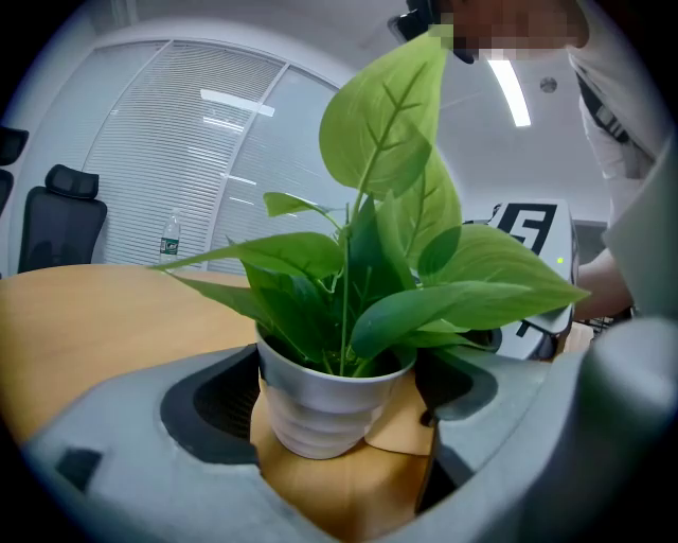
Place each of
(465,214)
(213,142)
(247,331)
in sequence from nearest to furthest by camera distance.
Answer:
(247,331)
(213,142)
(465,214)

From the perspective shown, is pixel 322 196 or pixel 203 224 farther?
pixel 322 196

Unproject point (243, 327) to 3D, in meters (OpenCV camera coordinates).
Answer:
(-0.173, 0.105, 0.249)

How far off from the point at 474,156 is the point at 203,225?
399.0 centimetres

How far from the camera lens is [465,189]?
253.7 cm

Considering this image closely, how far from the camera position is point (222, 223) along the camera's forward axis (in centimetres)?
75.8

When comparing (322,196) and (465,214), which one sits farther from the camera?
(465,214)

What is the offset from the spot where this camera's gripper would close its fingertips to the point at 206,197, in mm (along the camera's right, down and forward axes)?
(-751, -440, 577)

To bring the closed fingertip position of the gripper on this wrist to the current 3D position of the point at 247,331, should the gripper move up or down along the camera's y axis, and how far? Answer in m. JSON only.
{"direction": "down", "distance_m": 0.055}

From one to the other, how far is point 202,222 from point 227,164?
36.0cm

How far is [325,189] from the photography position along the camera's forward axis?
1.072m

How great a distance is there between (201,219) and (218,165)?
323 mm

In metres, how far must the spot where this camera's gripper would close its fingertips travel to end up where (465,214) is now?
3.673

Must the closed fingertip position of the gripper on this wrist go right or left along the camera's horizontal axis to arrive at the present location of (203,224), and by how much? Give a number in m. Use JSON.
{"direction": "left", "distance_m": 0.755}

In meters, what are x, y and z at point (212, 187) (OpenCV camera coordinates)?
(-0.716, -0.450, 0.695)

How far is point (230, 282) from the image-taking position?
0.534m

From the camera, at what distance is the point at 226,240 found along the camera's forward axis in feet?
2.558

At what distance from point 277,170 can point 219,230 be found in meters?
0.505

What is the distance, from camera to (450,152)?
7.067ft

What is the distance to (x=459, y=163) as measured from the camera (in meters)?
2.353

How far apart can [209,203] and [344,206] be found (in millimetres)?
894

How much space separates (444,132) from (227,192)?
3.287 metres

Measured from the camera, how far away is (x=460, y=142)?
205.0 cm

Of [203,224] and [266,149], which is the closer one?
[203,224]

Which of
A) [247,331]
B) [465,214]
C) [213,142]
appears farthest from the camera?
[465,214]

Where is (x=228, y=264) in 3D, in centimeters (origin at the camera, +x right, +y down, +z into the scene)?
(-63.6, -1.8, 79.7)

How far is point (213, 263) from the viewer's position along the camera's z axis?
2.464 ft
